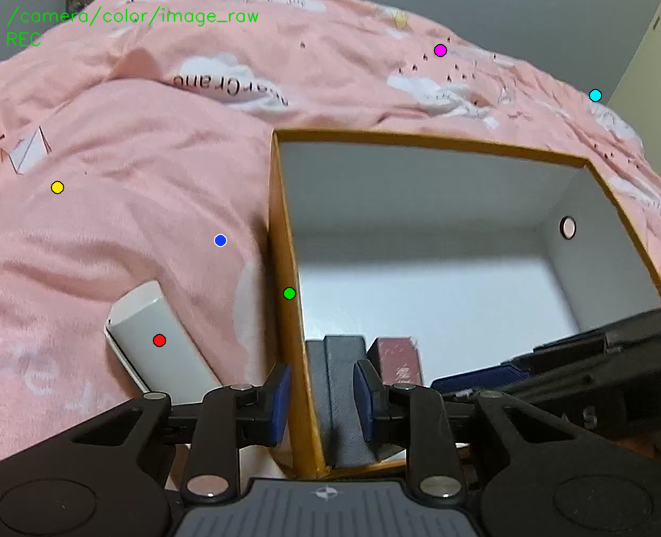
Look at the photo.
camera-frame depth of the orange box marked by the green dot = 207 mm.
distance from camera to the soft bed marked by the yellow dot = 199 mm.
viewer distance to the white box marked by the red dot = 152 mm.
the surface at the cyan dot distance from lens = 1963 mm.
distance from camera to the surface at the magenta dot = 772 mm.
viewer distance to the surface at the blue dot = 246 mm.
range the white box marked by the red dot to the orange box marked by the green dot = 75 mm.
